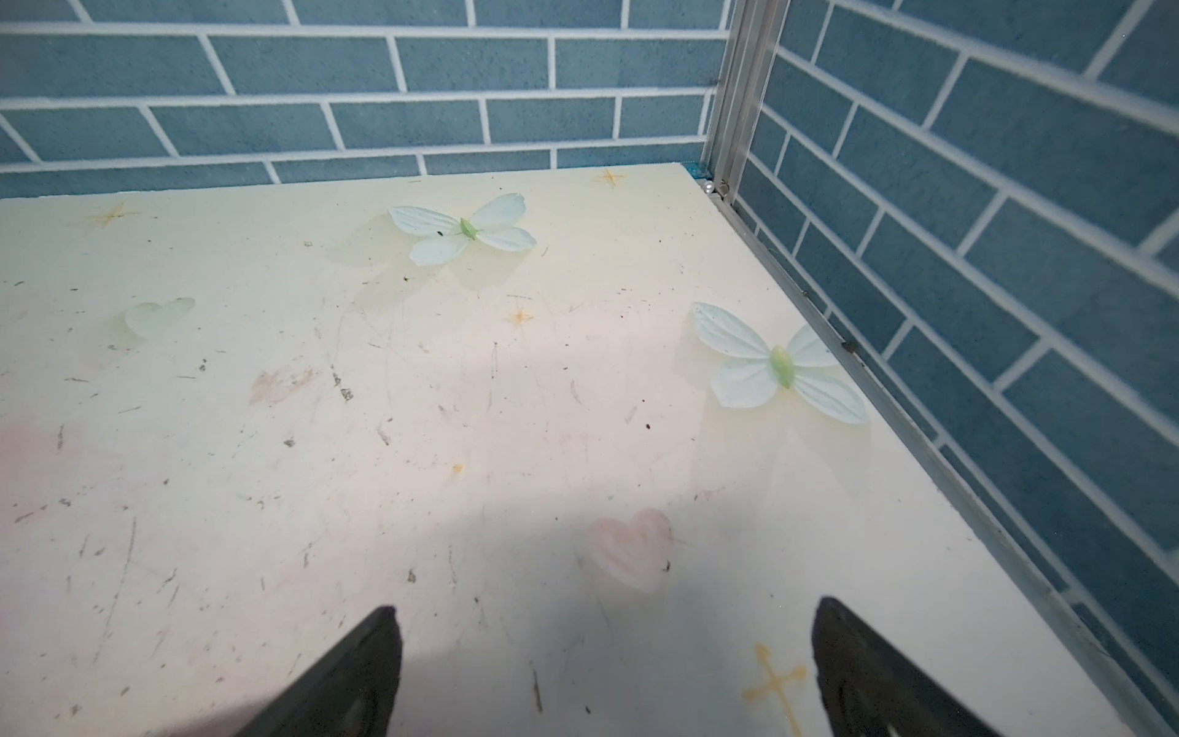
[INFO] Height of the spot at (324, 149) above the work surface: 1.7 centimeters
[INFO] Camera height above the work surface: 17.5 centimeters
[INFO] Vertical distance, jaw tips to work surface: 7.1 centimeters
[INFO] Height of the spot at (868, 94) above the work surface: 9.4 centimeters
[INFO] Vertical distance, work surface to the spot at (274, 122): 3.7 centimeters
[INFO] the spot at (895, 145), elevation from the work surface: 7.8 centimeters
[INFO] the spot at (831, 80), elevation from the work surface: 9.1 centimeters
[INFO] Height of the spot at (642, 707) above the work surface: 0.0 centimeters
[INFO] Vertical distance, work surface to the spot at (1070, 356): 4.7 centimeters
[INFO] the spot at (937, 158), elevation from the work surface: 8.4 centimeters
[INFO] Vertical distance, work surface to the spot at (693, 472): 0.0 centimeters
